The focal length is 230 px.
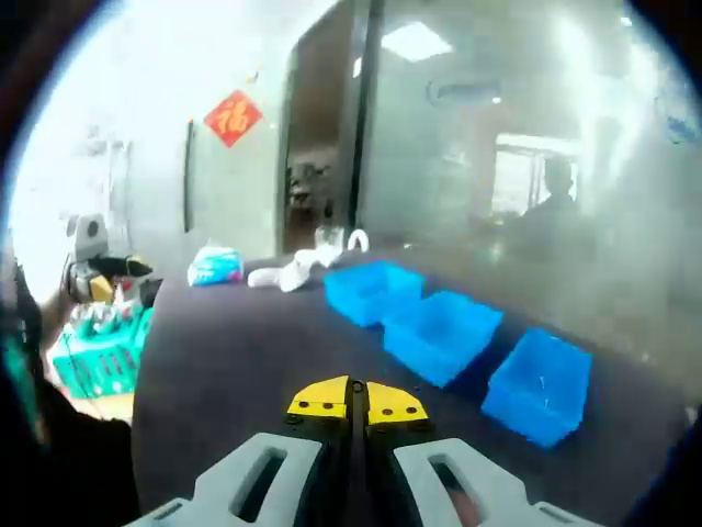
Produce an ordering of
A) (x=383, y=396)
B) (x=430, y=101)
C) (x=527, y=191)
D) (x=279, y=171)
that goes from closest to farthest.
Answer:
(x=383, y=396), (x=527, y=191), (x=430, y=101), (x=279, y=171)

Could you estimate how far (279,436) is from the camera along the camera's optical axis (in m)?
0.058

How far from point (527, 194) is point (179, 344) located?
70.8cm

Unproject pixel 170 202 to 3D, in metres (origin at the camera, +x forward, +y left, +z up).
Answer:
(1.166, 1.360, 0.481)

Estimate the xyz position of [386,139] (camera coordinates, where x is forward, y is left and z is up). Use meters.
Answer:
(0.711, -0.080, 0.451)

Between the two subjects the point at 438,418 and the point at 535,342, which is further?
the point at 535,342

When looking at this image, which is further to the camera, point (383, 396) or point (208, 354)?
point (208, 354)

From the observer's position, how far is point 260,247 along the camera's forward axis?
1.659 metres

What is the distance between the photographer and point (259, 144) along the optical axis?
4.516ft

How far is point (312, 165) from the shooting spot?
1286mm

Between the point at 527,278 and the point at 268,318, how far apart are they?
1.765 feet

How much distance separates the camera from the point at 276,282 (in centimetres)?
47.9

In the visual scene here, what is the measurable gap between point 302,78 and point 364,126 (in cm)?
103.8

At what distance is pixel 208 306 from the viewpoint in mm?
373

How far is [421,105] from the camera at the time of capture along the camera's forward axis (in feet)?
1.841

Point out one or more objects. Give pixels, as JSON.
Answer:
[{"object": "green basket", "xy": [99, 349]}]

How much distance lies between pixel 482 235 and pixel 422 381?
15.92 inches

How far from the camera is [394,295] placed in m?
0.398
